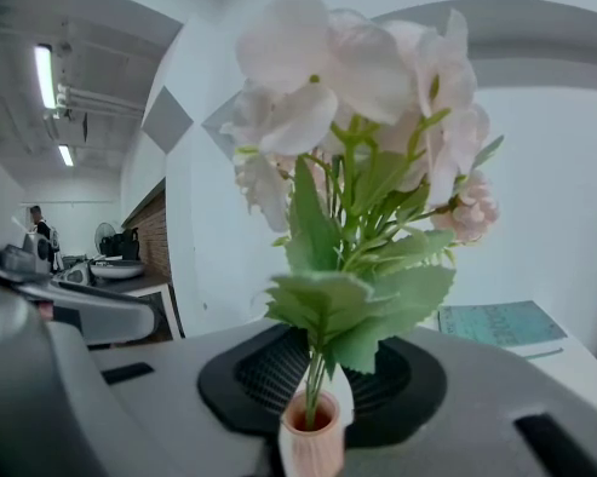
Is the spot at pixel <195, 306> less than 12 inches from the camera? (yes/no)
No
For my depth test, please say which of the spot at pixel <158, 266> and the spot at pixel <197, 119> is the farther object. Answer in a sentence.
Of the spot at pixel <158, 266> and the spot at pixel <197, 119>, the one with the larger depth is the spot at pixel <158, 266>.
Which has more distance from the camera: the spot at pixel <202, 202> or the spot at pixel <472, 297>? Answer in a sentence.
From the camera's viewpoint, the farther of the spot at pixel <472, 297> and the spot at pixel <202, 202> is the spot at pixel <202, 202>.
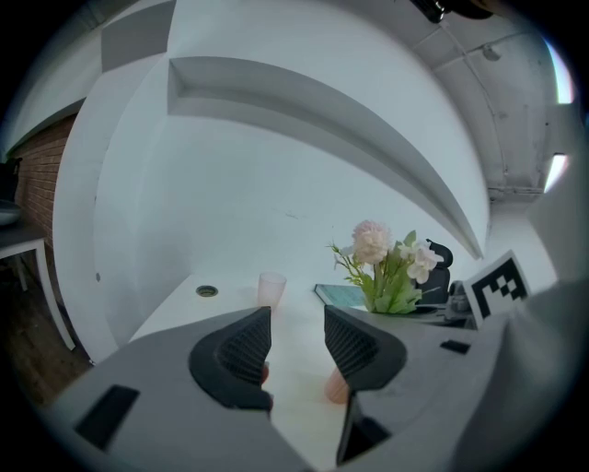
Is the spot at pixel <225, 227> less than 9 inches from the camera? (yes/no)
No
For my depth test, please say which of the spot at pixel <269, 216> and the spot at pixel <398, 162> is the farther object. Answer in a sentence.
Of the spot at pixel <269, 216> and the spot at pixel <398, 162>, the one with the larger depth is the spot at pixel <398, 162>.
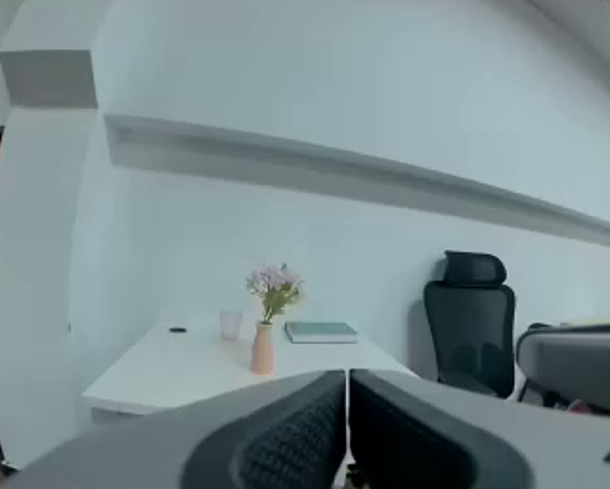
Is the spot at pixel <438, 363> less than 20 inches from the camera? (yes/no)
No
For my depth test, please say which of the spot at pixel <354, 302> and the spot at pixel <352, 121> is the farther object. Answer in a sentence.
Of the spot at pixel <354, 302> and the spot at pixel <352, 121>, the one with the larger depth is the spot at pixel <354, 302>.
